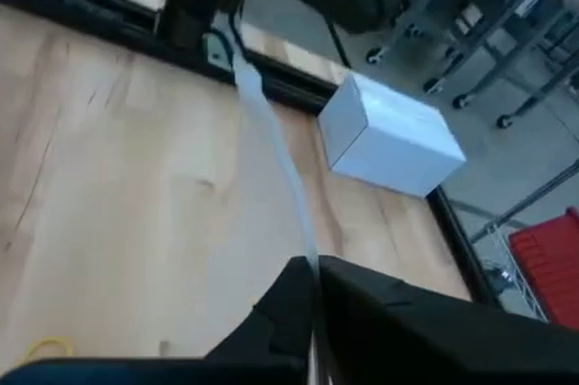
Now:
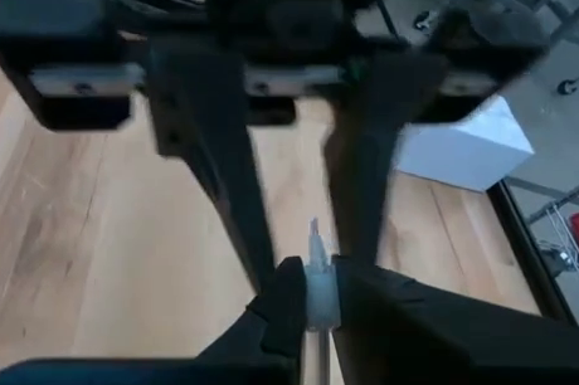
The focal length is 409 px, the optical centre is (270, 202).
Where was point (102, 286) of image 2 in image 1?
[43, 265]
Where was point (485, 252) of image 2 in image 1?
[424, 251]
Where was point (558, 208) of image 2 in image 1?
[497, 227]
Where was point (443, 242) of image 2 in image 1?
[385, 240]
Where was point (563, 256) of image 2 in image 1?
[504, 274]
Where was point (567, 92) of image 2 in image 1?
[504, 126]
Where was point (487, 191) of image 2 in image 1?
[427, 198]
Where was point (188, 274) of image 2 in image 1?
[133, 258]
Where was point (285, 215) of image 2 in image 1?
[233, 209]
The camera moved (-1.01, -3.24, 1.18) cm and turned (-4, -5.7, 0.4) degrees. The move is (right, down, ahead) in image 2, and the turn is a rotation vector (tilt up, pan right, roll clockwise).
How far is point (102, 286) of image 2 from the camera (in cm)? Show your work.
In image 1: (43, 265)
Lens distortion: small
Without the rotation = (43, 265) rotated by (4, 5.7, -0.4) degrees = (95, 235)
Disparity in y = 235 - 286 = -51 px
Pixels from centre = 235 - 202 = 33 px
Depth = (focal length * move down - pixels from centre * move ahead) / disparity = (409 * (-3.24) - 33 * 1.18) / (-51) = (-1325.16 - 38.94) / (-51) = -1364.1 / (-51) = 26.7 cm
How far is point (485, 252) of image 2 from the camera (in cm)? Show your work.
In image 1: (424, 251)
Lens distortion: small
Without the rotation = (424, 251) rotated by (4, 5.7, -0.4) degrees = (472, 222)
Disparity in y = 222 - 252 = -30 px
Pixels from centre = 222 - 202 = 20 px
Depth = (focal length * move down - pixels from centre * move ahead) / disparity = (409 * (-3.24) - 20 * 1.18) / (-30) = (-1325.16 - 23.6) / (-30) = -1348.76 / (-30) = 45.0 cm
